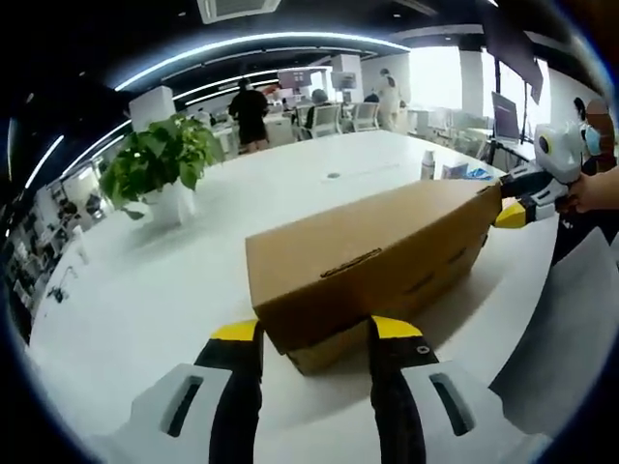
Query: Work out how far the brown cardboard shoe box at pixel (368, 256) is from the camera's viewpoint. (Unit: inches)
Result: Around 4.3 inches.
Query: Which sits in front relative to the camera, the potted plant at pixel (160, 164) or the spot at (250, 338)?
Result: The spot at (250, 338).
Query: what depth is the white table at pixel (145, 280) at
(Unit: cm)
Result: Around 31.1 centimetres.
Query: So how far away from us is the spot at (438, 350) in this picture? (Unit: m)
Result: Around 0.175 metres.
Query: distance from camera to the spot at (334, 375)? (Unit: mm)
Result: Around 177 millimetres.
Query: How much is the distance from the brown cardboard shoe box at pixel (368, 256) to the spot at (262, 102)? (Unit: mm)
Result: Around 2844 millimetres.
